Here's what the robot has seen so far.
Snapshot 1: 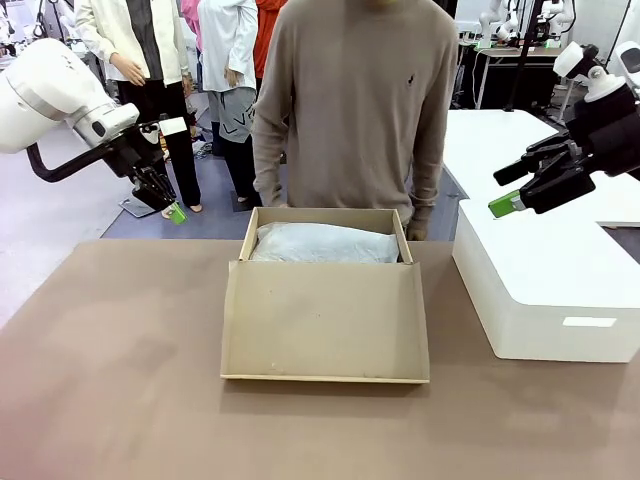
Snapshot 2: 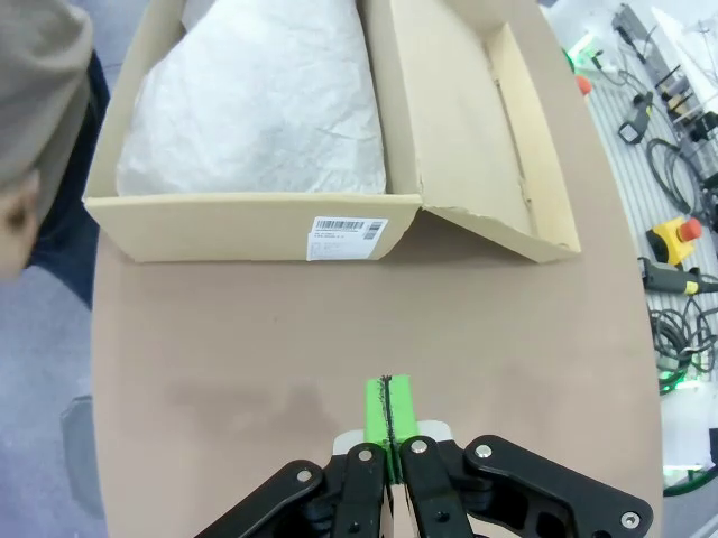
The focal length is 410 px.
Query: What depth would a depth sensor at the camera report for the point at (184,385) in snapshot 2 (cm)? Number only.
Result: 30.0
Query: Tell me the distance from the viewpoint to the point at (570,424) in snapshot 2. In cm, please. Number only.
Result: 36.2
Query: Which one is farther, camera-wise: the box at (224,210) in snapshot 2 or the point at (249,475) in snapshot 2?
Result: point at (249,475) in snapshot 2
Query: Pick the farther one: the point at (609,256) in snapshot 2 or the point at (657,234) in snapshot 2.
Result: point at (657,234) in snapshot 2
